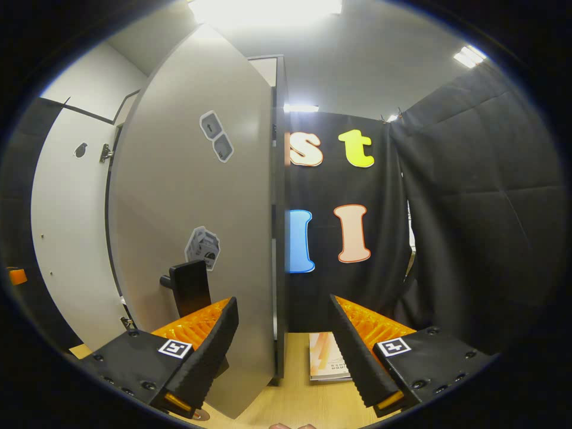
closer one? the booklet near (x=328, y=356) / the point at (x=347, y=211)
The booklet near (x=328, y=356)
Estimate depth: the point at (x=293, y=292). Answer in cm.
Approximately 77.2 centimeters
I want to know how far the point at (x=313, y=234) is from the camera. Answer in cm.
Approximately 82.1 centimeters
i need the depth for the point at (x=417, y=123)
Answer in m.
Approximately 0.705 meters
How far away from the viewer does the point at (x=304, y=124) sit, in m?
Approximately 0.925 meters
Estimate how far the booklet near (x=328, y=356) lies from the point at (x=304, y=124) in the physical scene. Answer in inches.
Approximately 46.3 inches
